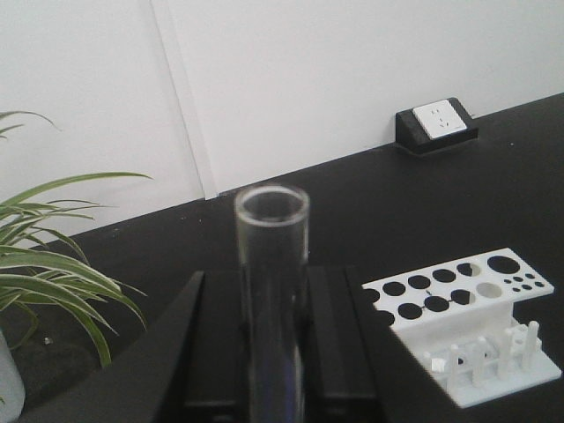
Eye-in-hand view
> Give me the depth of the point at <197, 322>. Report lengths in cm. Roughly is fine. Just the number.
10
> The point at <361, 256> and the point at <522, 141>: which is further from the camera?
point at <522, 141>
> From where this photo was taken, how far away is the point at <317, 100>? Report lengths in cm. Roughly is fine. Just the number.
87
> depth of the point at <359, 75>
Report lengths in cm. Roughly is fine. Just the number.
88
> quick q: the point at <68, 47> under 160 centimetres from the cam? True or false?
True
